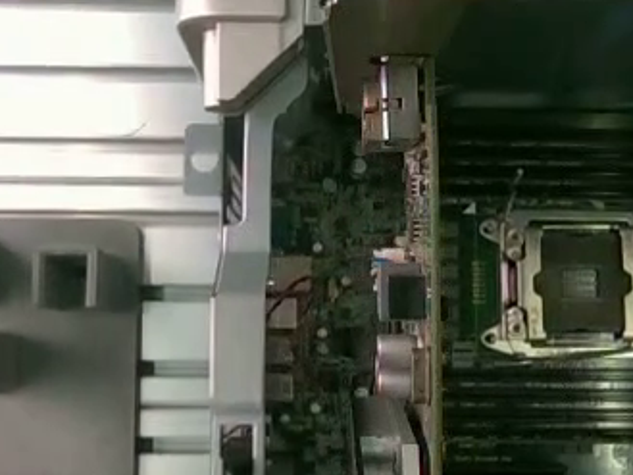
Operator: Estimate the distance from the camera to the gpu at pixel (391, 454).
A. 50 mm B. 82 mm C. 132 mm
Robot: C.
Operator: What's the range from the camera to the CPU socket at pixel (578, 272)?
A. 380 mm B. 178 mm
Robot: A.
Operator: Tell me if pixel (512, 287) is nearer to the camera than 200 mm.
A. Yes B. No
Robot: B.
